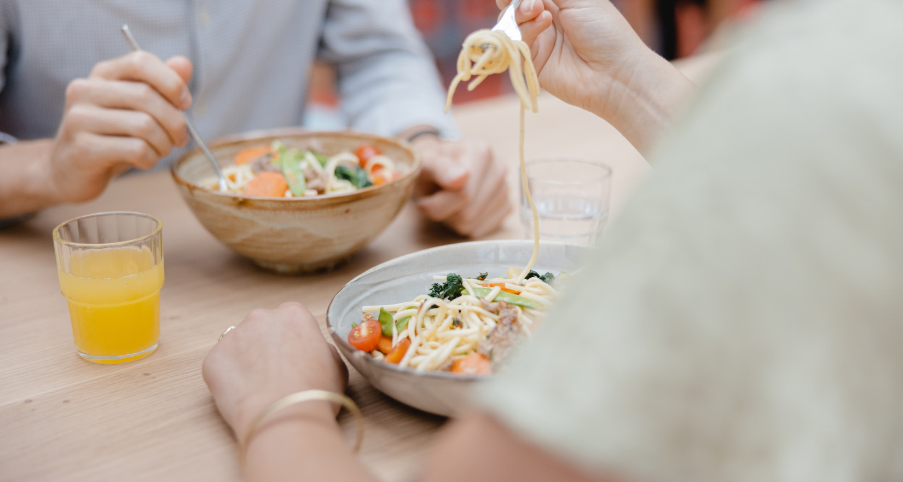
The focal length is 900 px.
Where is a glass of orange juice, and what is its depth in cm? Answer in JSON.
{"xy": [111, 283], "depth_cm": 60.4}
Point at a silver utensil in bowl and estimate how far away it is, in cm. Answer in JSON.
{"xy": [187, 119], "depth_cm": 77.1}
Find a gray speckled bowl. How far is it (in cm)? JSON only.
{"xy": [418, 283], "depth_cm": 65.3}
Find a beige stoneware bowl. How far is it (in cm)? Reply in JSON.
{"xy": [296, 218], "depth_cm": 68.7}
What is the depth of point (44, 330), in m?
0.66
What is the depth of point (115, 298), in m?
0.61
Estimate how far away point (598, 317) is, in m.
0.35
